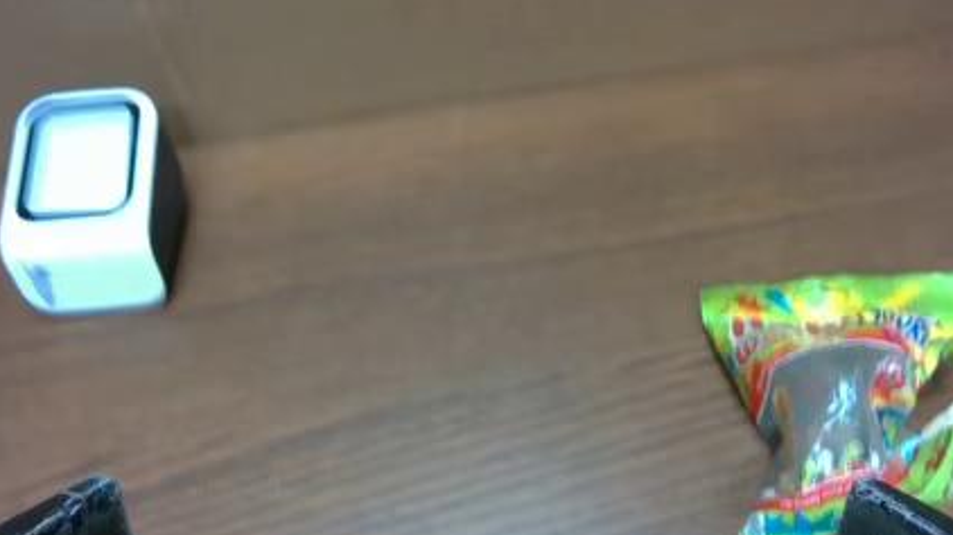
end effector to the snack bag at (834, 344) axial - 23.7 cm.
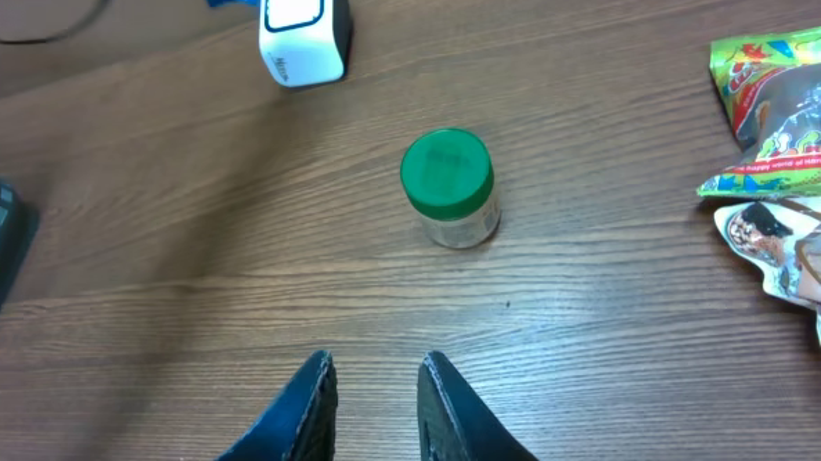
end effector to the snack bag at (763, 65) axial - 26.6 cm.
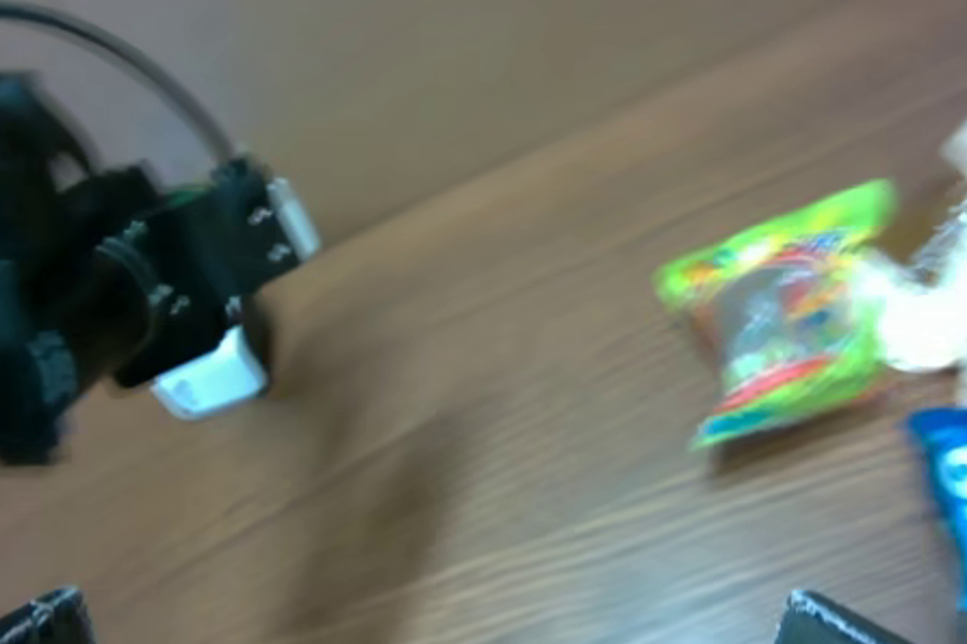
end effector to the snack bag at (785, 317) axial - 29.7 cm.
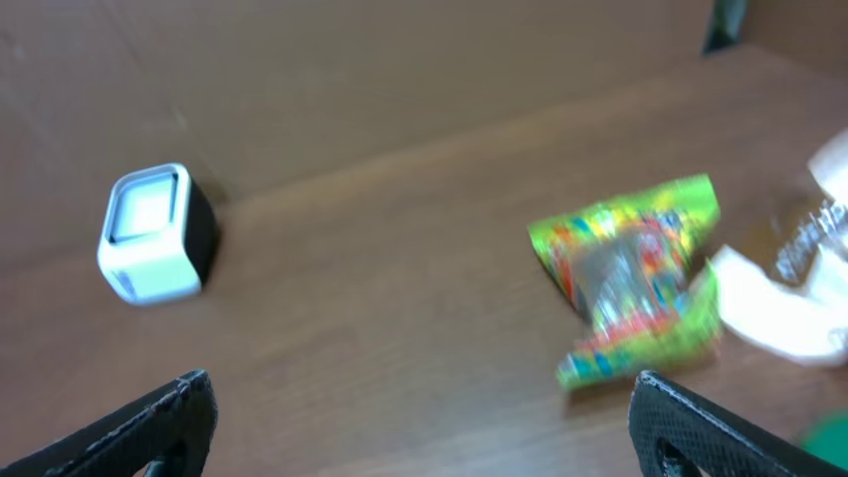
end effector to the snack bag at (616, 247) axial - 19.0 cm.
